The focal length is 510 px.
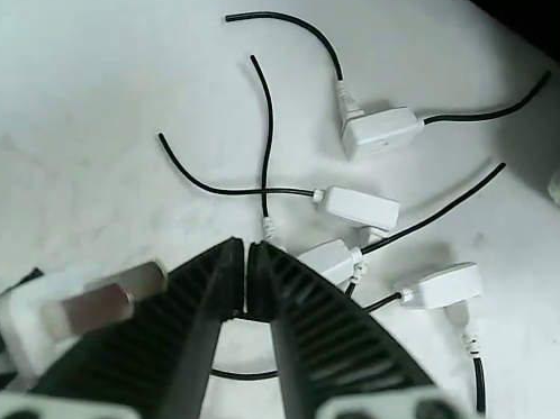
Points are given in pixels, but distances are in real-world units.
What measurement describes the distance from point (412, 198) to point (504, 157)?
0.256 ft

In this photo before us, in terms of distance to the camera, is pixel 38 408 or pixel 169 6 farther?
pixel 169 6

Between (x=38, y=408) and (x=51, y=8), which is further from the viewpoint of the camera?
(x=51, y=8)

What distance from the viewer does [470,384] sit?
13.19 inches

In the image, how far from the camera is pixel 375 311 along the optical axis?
13.66 inches

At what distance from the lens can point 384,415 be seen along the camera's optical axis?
7.8 cm

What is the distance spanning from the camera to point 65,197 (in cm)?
36.5

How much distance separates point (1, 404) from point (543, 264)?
35.9 centimetres

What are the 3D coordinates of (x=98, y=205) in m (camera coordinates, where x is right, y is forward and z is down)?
(-0.131, 0.364, -0.003)

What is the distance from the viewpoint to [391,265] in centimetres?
35.5

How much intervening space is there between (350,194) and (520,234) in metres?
0.123

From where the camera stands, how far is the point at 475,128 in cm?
39.3

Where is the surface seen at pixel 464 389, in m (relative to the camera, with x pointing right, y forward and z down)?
(0.116, 0.334, 0.113)

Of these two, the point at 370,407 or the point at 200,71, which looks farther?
the point at 200,71

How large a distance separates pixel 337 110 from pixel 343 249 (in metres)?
0.119

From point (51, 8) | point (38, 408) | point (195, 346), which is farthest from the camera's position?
point (51, 8)

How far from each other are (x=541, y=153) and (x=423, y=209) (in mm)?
101

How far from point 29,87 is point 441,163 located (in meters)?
0.324

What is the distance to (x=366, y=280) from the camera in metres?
0.351

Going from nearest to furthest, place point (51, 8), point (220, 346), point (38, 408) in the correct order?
1. point (38, 408)
2. point (220, 346)
3. point (51, 8)

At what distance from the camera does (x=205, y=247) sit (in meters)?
0.358

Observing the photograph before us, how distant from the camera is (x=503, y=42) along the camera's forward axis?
0.421 metres

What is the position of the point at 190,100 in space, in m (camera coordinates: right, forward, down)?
(-0.071, 0.398, -0.086)
